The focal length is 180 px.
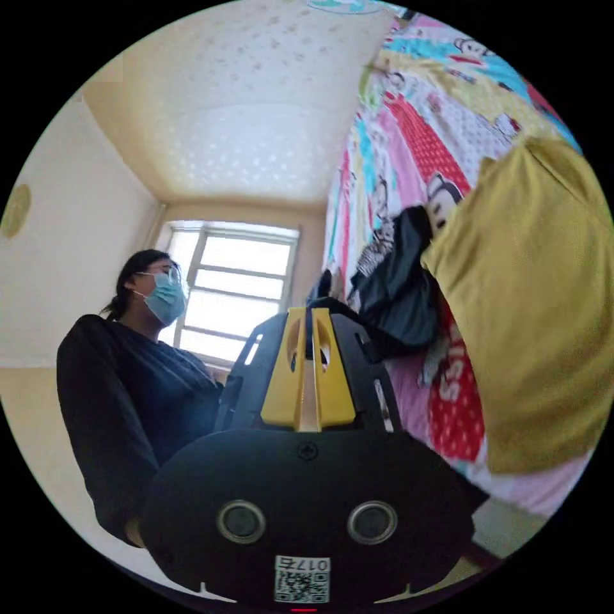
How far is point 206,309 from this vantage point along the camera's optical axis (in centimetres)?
199.5

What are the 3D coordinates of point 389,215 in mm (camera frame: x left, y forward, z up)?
(-245, 446, 285)

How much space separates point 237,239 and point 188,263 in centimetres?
73.6

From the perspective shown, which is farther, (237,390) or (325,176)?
(325,176)

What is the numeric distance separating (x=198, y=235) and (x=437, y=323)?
2.651 meters

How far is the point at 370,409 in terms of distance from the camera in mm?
61

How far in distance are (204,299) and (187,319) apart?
1.198ft

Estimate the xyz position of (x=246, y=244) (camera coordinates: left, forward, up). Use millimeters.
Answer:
(735, 2040, 846)

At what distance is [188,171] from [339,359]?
225.5 centimetres

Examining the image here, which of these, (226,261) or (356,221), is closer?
(356,221)

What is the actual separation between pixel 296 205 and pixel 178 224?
63.83 inches

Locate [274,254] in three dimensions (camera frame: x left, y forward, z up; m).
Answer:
(0.375, 2.046, 0.705)

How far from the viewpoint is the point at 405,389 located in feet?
0.980

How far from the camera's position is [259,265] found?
6.667 feet

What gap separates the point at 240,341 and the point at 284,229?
4.503ft

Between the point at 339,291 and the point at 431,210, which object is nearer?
the point at 431,210

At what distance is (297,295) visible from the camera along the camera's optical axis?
6.046ft

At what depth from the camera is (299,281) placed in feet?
6.062

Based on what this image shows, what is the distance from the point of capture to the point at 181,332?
1964 mm

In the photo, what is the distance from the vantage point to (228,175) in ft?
4.588

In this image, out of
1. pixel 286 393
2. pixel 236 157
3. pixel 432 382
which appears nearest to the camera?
pixel 286 393

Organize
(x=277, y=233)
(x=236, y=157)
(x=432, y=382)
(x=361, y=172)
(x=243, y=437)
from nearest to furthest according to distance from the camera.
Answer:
(x=243, y=437) → (x=432, y=382) → (x=361, y=172) → (x=236, y=157) → (x=277, y=233)

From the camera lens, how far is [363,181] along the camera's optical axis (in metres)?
0.661
